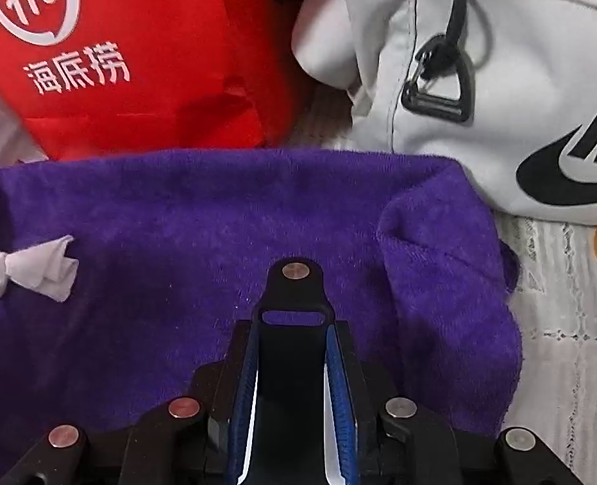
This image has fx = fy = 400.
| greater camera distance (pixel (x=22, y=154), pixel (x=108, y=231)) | Pixel (x=22, y=154) |
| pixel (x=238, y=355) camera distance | 0.09 metres |
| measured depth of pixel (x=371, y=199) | 0.19 metres |
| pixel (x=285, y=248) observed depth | 0.20 metres |
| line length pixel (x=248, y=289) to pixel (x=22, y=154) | 0.27 metres |
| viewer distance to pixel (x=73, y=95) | 0.22 metres |
